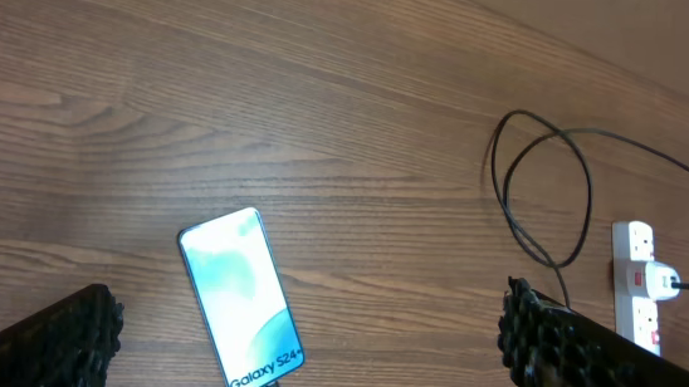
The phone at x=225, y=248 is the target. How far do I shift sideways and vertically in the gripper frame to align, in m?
The alignment correction needed for the phone at x=225, y=248 in gripper coordinates is 0.080 metres to the left and 0.162 metres down.
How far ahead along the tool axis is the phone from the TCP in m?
The remaining forward travel before the fingers are even with the phone is 0.228 metres.
